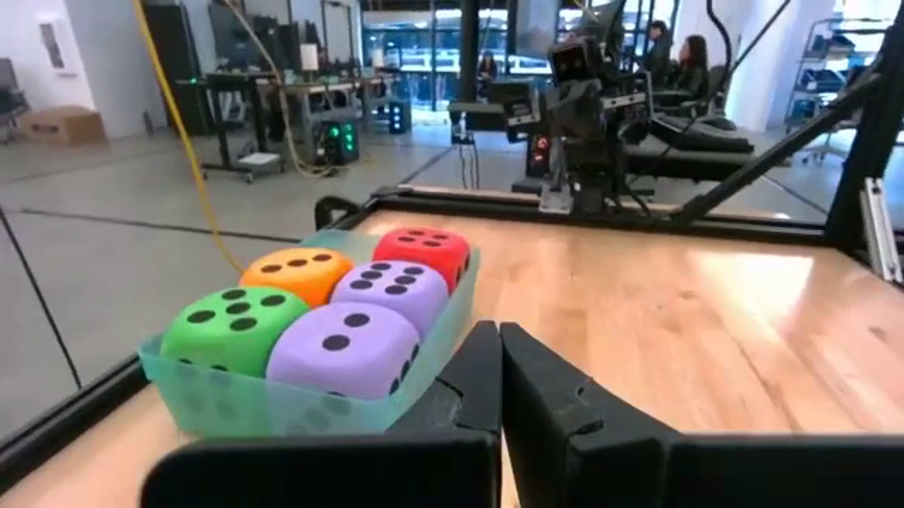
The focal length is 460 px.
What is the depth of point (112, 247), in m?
2.682
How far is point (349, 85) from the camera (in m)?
4.675
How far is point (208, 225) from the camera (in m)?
3.012
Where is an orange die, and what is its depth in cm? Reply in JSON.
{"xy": [302, 270], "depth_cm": 37.6}
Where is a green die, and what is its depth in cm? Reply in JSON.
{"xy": [223, 332], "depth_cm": 28.8}
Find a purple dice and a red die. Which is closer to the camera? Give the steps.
Purple dice: at (343, 353), depth ≈ 27.2 cm
Red die: at (434, 247), depth ≈ 41.4 cm
Compare the depths: 27.2 < 41.4
Closer to the camera: purple dice
